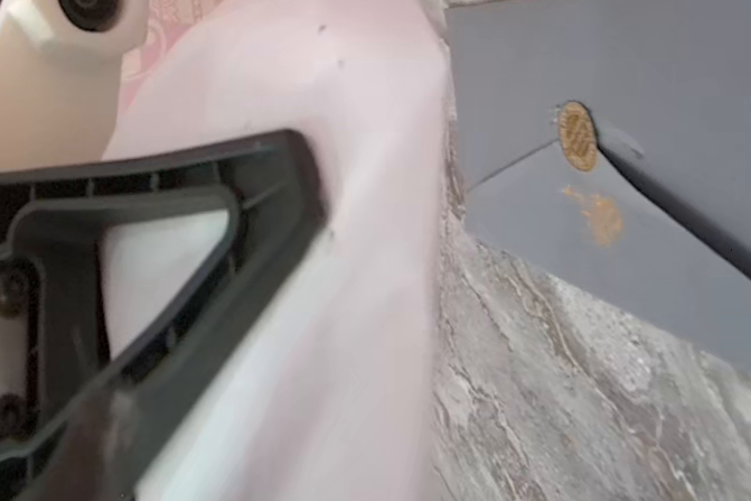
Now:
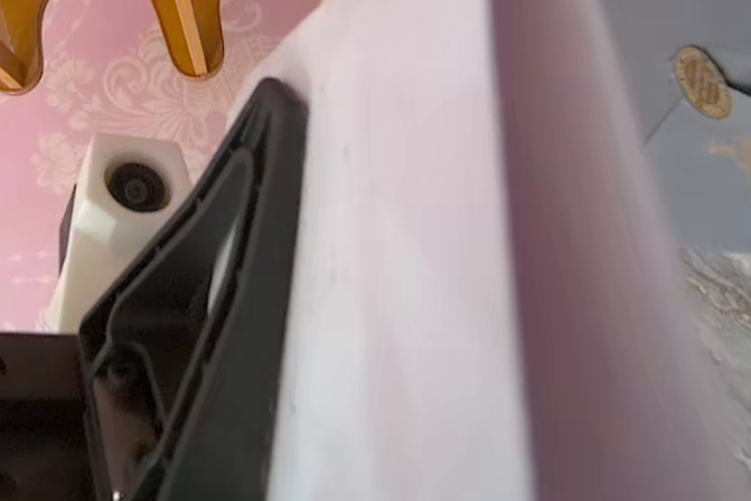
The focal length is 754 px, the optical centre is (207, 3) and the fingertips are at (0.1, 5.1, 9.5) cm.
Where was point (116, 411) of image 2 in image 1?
out of view
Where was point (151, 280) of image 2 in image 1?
[67, 212]
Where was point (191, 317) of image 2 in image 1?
[94, 254]
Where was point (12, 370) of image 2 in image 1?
out of view
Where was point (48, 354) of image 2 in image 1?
out of view
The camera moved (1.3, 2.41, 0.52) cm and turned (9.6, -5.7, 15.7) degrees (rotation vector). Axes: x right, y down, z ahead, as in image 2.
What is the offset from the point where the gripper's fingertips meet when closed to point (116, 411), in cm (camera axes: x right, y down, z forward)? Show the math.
In image 1: out of view, so can't triangulate
Depth by eye ≈ 14.9 cm
Right of the camera ≈ -1.8 cm
Down from the camera ≈ 7.5 cm
Offset = (right, down, depth) - fingertips = (-1.8, 7.5, 14.9) - (0.1, 5.1, 9.5) = (-1.9, 2.4, 5.4) cm
Is that point where the fingertips would close? no
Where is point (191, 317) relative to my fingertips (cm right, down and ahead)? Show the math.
In image 1: (94, 254)
Lens distortion: small
Without the rotation = (94, 254) rotated by (-9.6, 5.7, -15.7) degrees = (258, 414)
Disparity in y = 414 - 317 = 97 px
Pixels from centre = 414 - 3 = 411 px
Depth = (focal length · move down - pixels from centre · move ahead) / disparity = (754 · 2.41 - 411 · 0.52) / 97 = (1817.14 - 213.72) / 97 = 1603.42 / 97 = 16.5 cm
Right of the camera ≈ -0.4 cm
Down from the camera ≈ 6.5 cm
Offset = (right, down, depth) - fingertips = (-0.4, 6.5, 16.5) - (0.1, 5.1, 9.5) = (-0.5, 1.4, 7.0) cm
Is that point where the fingertips would close? no
